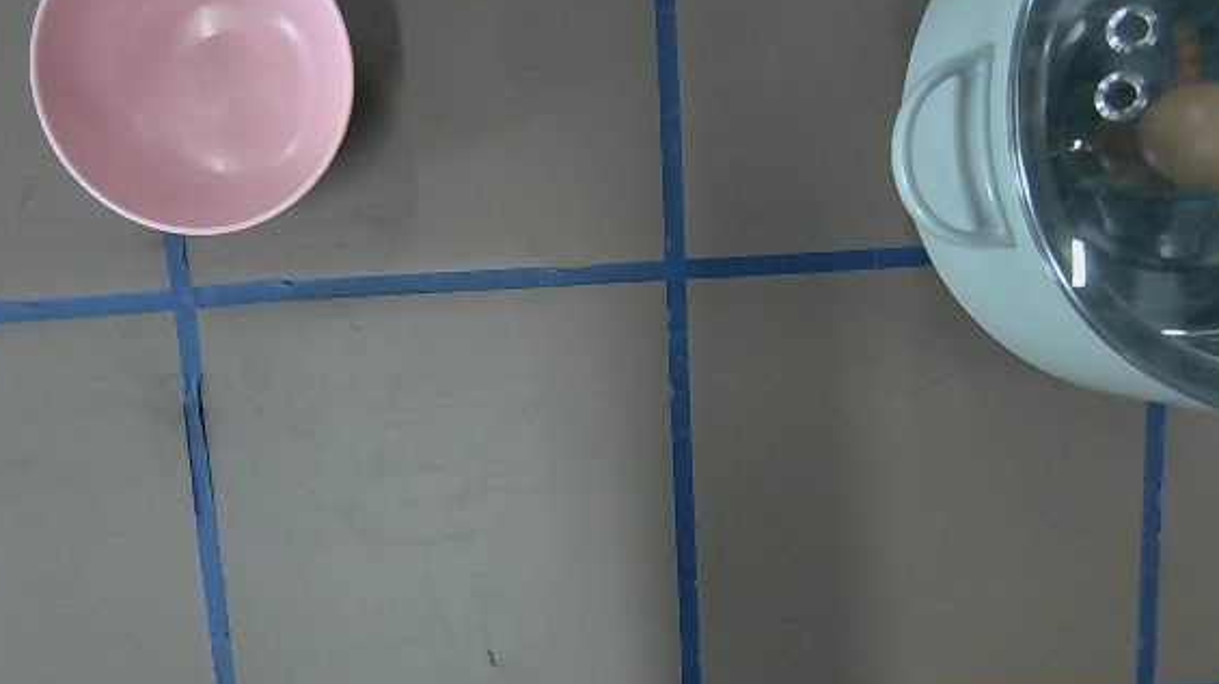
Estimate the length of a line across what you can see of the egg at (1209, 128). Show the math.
Physical size ≈ 4.6 cm
Endpoints: (1209, 83), (1209, 190)
Size in pixels = 190 - 83 = 107 px
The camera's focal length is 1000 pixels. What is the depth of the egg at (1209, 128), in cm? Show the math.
Depth = focal length · physical size / size in pixels = 1000 · 4.6 / 107 = 43.0 cm
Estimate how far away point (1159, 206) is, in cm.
44.1
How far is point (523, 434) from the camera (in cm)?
50.0
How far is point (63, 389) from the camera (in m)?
0.492
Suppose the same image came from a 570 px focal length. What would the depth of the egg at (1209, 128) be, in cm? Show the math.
Depth = focal length · physical size / size in pixels = 570 · 4.6 / 107 = 24.5 cm
